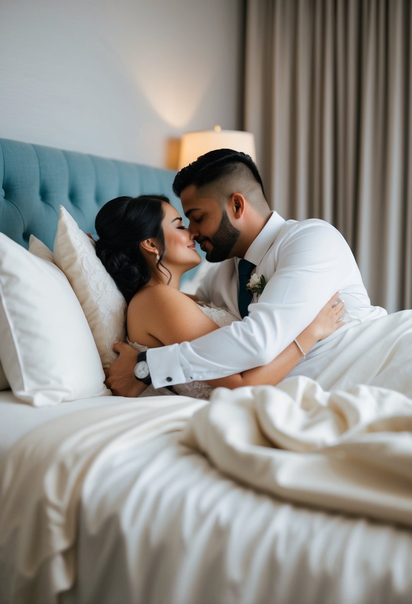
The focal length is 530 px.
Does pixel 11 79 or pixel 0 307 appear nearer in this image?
pixel 0 307

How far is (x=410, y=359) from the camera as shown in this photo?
1670 mm

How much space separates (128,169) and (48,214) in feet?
2.10

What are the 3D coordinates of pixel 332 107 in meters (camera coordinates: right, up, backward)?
(0.90, 1.39, -3.79)

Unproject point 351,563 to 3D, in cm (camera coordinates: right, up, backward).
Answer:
(20, -36, -73)

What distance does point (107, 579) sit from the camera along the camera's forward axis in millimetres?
889

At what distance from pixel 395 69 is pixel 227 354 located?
284cm

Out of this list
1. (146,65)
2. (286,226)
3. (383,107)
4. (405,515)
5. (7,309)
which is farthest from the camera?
(383,107)

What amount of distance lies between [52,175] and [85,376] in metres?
1.02

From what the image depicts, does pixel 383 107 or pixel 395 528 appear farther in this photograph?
pixel 383 107

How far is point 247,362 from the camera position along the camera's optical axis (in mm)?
1583

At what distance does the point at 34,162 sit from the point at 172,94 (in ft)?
5.03

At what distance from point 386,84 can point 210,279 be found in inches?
86.5

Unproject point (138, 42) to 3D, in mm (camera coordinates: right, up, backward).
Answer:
(-378, 1459, -2990)

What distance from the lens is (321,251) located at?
71.1 inches

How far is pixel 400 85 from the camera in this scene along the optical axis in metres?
3.52

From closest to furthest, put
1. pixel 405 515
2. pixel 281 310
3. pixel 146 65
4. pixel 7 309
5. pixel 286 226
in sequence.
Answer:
pixel 405 515 → pixel 7 309 → pixel 281 310 → pixel 286 226 → pixel 146 65

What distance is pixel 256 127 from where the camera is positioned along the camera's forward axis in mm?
4004

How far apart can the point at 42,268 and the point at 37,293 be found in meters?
0.11

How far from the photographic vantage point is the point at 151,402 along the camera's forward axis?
4.19 ft

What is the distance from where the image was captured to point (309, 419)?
103 centimetres

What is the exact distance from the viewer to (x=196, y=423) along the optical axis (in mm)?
1019

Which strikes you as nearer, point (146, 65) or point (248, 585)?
point (248, 585)
